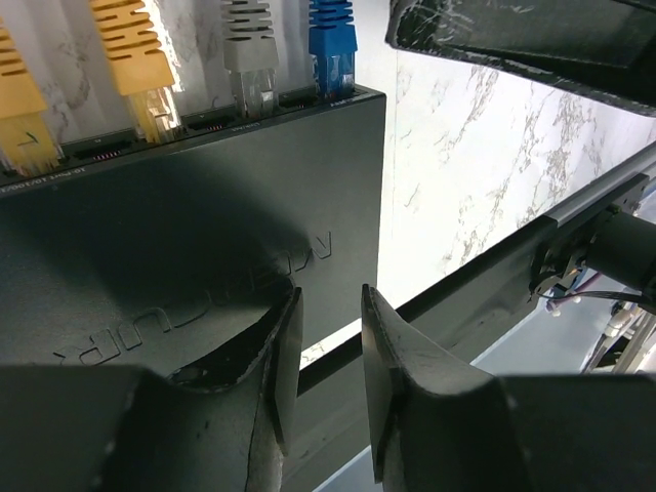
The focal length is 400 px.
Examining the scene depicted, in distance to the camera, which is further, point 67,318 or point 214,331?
point 214,331

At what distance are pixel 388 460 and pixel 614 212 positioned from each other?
404mm

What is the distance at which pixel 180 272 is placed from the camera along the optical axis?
4.63 inches

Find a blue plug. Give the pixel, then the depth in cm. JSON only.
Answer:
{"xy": [332, 51], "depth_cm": 12.2}

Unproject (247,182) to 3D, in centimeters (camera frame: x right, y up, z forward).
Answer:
(-2.5, 1.9, 11.7)

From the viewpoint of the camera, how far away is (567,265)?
378mm

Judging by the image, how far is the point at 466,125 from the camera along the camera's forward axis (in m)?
0.208

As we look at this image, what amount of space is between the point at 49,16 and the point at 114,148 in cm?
3.1

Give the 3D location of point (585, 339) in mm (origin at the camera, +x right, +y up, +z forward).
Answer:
(439, -160, 693)

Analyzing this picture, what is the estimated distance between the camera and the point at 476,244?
0.279 m

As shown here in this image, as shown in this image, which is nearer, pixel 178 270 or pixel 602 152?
pixel 178 270

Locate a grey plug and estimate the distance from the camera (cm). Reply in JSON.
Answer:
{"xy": [251, 56], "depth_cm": 10.8}

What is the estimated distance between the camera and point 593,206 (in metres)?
0.379

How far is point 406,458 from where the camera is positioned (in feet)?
0.209

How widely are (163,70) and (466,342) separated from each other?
318mm

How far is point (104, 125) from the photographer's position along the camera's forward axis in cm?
10.9

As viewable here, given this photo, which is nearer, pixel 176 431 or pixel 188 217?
pixel 176 431

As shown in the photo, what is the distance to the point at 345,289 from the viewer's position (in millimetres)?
169

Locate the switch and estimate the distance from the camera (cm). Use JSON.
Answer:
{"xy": [205, 215], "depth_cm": 11.4}

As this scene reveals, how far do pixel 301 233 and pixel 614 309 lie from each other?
0.782 metres
